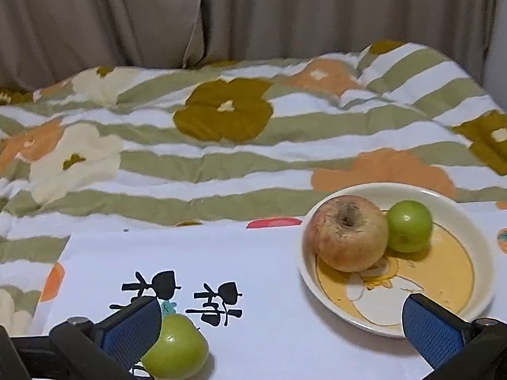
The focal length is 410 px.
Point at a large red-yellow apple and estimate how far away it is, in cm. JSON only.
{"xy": [345, 232], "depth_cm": 35.2}
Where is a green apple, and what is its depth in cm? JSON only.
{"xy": [180, 352], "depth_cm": 28.9}
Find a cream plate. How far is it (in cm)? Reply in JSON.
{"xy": [456, 271], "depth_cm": 38.0}
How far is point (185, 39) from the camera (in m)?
1.16
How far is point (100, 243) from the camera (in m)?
0.44
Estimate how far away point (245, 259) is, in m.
0.42
